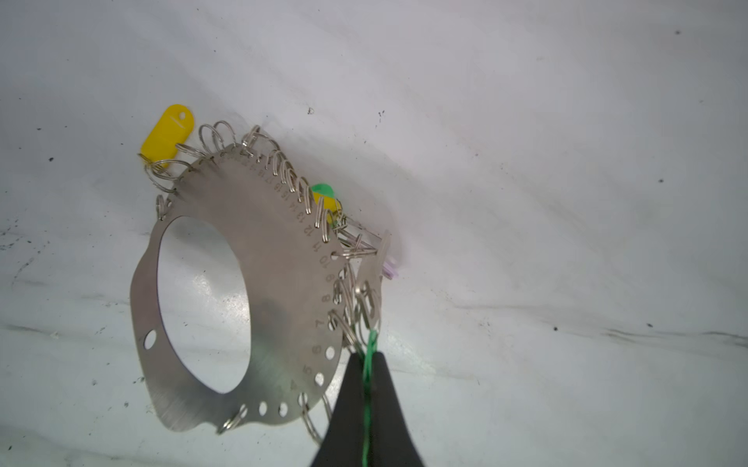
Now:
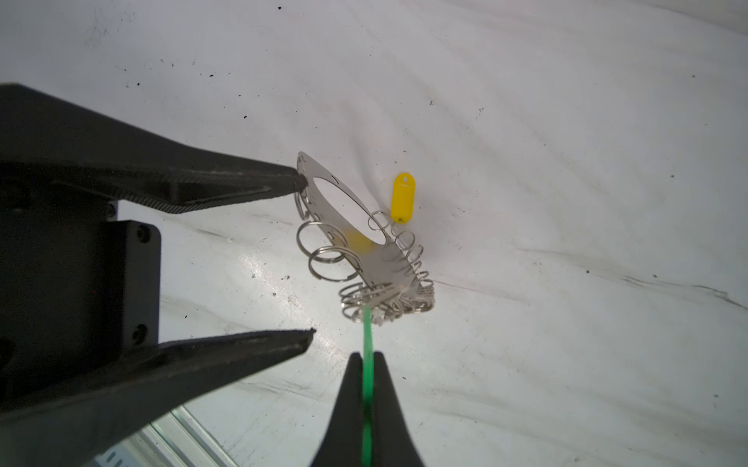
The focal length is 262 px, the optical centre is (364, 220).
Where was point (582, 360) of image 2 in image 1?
[560, 451]
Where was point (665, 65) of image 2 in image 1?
[636, 21]
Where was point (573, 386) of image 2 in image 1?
out of view
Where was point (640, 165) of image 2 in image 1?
[614, 170]
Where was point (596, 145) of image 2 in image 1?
[550, 148]
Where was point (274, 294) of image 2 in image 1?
[126, 405]
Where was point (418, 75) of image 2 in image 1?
[286, 72]
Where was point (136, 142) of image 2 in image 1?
moved
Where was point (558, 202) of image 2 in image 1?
[504, 235]
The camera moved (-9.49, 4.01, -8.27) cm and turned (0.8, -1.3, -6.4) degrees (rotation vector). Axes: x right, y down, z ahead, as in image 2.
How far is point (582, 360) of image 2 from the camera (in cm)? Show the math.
Match in image 1: (560, 451)
Lens distortion: small, but non-square pixels can throw off triangulation
Depth by eye ≈ 26.6 cm
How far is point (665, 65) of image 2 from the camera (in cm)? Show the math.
Match in image 1: (636, 21)
Lens distortion: small, but non-square pixels can throw off triangulation
Depth by eye ≈ 25.0 cm
